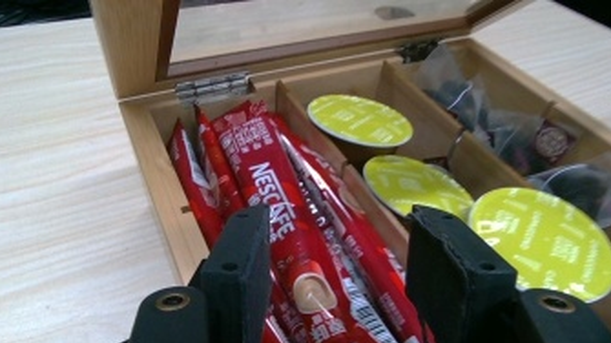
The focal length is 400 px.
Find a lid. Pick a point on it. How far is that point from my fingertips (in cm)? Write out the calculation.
Where the fingertips would meet: pixel (342, 245), depth: about 11.4 cm
Lid: pixel (537, 230), depth: about 14.8 cm
Forward = object depth - fingertip depth = 14.8 - 11.4 = 3.4 cm
Right of the fingertips: about 7.6 cm
Down from the fingertips: about -0.3 cm
Straight-line distance = sqrt(forward^2 + right^2 + down^2) = sqrt(3.4^2 + 7.6^2 + (-0.3)^2) = 8.3 cm
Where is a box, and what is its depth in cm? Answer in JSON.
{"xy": [347, 61], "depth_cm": 22.4}
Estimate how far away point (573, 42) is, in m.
0.463
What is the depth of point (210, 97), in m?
0.196
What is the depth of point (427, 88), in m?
0.228
